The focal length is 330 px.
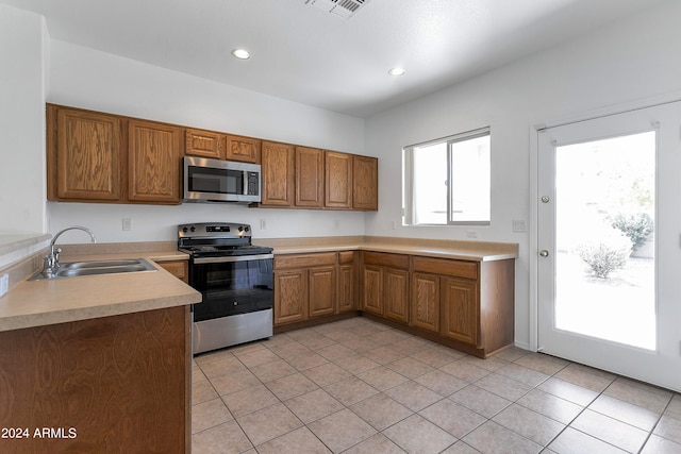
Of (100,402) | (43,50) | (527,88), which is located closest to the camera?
(100,402)

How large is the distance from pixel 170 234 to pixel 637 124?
13.4 ft

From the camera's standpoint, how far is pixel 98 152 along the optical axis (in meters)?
2.75

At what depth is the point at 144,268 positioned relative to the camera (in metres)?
2.04

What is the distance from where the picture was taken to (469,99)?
3535 millimetres

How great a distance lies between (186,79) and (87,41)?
0.83 m

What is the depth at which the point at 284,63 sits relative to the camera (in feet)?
10.5

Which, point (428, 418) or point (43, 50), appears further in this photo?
point (43, 50)

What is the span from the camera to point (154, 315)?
1.23 metres

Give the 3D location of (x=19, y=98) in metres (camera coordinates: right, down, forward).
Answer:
(-2.35, -0.94, 2.44)

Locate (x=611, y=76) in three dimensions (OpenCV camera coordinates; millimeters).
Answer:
(2087, -1165, 2561)

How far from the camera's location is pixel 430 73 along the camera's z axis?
11.1 ft

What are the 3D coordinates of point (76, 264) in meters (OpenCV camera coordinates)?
(-1.80, 0.25, 2.26)

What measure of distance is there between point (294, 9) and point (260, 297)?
2.49 m

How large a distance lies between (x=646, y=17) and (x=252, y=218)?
12.6ft

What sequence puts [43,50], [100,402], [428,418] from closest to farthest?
[100,402] → [428,418] → [43,50]

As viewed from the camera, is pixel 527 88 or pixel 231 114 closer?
pixel 527 88

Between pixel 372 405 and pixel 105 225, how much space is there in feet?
9.12

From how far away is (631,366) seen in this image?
8.03ft

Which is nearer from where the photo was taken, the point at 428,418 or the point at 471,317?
the point at 428,418

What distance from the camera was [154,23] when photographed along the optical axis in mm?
2586

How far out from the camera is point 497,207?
3.29 meters

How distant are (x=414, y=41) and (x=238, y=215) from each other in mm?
2487
